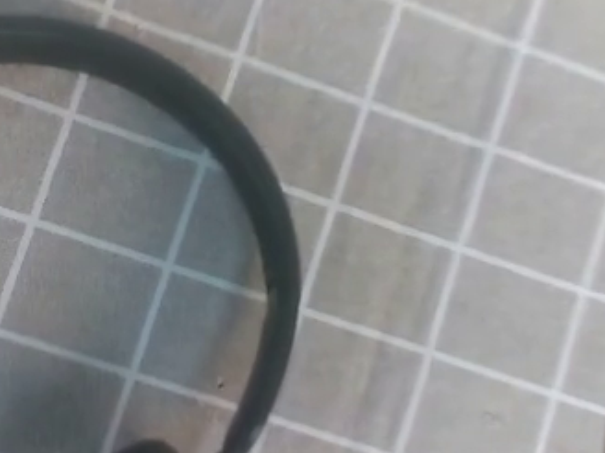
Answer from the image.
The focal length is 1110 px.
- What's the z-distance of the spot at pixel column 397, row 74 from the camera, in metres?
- Approximately 0.410 m.
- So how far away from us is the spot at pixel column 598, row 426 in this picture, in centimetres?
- Approximately 40.1 cm.
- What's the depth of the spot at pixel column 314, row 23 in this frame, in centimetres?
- Approximately 40.7 cm.
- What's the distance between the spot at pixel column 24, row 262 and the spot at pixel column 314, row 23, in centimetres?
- Approximately 13.4 cm.
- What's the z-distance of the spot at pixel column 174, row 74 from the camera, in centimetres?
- Approximately 37.5 cm.
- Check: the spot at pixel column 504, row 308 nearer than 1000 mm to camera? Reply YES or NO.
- YES.
